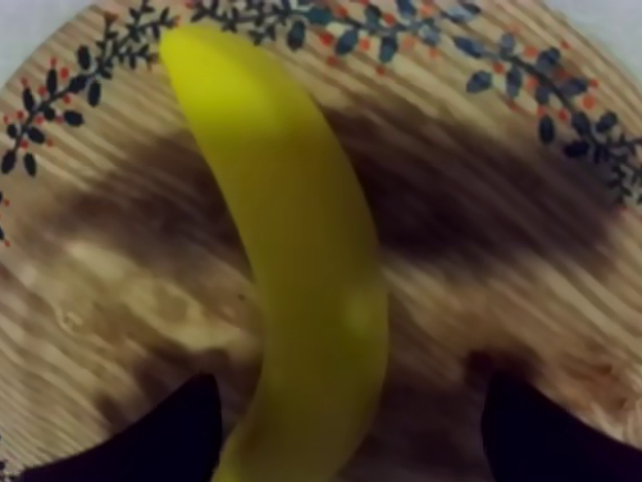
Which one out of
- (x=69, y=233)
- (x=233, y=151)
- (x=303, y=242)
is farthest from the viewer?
(x=69, y=233)

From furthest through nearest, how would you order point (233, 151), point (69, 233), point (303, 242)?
point (69, 233), point (233, 151), point (303, 242)

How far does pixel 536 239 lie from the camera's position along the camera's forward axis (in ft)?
0.478

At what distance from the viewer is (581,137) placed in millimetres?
136

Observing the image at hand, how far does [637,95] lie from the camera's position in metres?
0.131

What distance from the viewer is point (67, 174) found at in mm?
159

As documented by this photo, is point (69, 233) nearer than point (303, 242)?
No

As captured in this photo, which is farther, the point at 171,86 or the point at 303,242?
the point at 171,86

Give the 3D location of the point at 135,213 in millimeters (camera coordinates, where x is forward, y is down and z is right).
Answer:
(163, -10, -64)

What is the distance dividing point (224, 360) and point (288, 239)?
0.067m

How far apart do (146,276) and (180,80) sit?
0.070 m

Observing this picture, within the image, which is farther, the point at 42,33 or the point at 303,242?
the point at 42,33

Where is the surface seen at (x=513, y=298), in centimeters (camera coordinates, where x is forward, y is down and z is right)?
(15.6, 1.9, 6.4)

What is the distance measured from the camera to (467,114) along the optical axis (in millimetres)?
141

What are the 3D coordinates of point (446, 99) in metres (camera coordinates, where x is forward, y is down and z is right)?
(0.140, -0.042, 0.037)

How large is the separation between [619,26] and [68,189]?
199 millimetres

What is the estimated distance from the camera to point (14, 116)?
0.155 meters

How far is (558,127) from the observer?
0.449ft

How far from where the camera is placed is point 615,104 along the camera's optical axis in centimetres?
13.2

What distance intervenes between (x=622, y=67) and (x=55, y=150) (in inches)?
7.69

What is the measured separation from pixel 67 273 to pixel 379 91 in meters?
0.129

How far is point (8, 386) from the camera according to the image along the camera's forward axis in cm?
18.5

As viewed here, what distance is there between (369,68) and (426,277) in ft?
0.222
